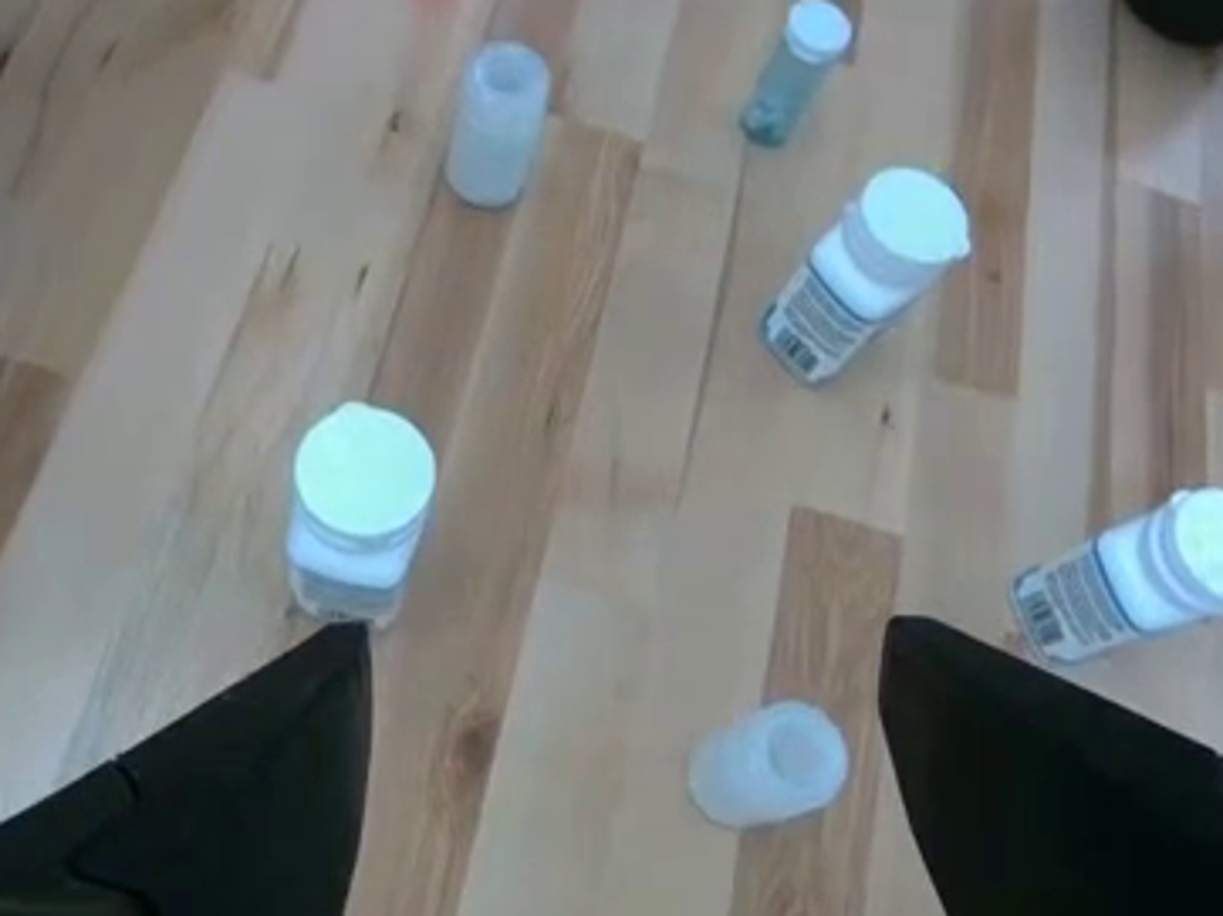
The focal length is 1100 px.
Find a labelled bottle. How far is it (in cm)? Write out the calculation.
Position in the image: (822, 32)
Edge pixels: (764, 142), (830, 5)
Span in the image = sqrt((830 - 764)**2 + (142 - 5)**2) = 152 px
Real span ~ 6.3 cm
Depth = focal length * real span / span in the image = 1100 * 6.3 / 152 = 45.6 cm
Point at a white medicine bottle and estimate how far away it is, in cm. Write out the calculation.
Position in the image: (363, 468)
Edge pixels: (290, 507), (428, 520)
Span in the image = sqrt((428 - 290)**2 + (520 - 507)**2) = 139 px
Real span ~ 3.8 cm
Depth = focal length * real span / span in the image = 1100 * 3.8 / 139 = 30.1 cm
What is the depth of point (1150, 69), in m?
0.546
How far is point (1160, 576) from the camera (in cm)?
34.9
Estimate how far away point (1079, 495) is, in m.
0.442
